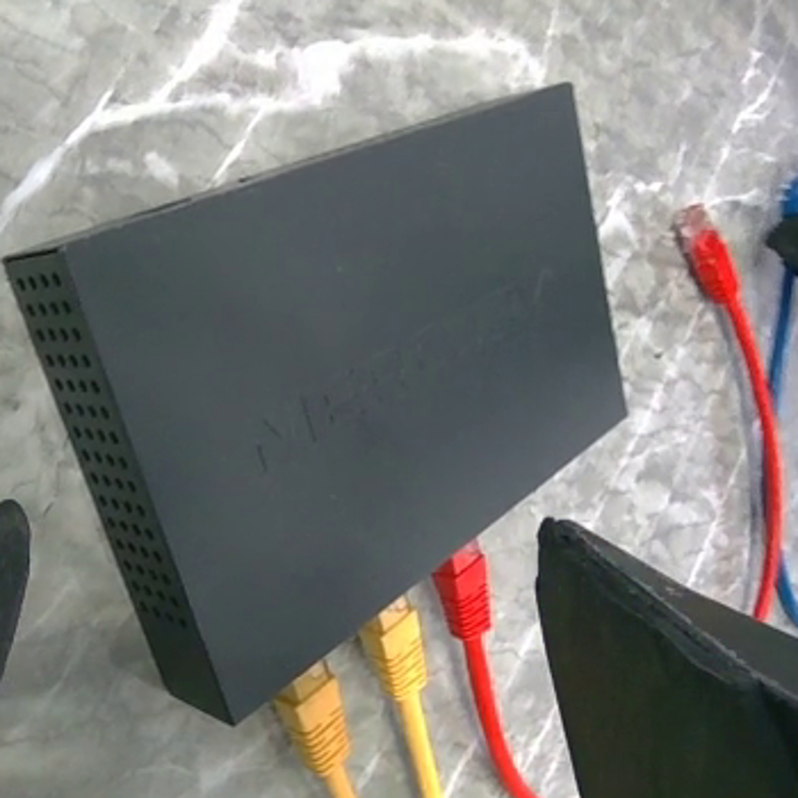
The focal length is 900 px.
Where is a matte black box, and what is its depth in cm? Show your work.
Position in the image: (324, 363)
Opposite edges: (285, 168), (421, 577)
Size in pixels = √((421 - 285)² + (577 - 168)²) = 431 px
Real size ≈ 9.8 cm
Distance from the camera = focal length × real size / size in pixels = 900 × 9.8 / 431 = 20.5 cm
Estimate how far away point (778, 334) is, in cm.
39.8
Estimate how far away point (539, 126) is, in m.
0.23
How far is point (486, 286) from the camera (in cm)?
22.2
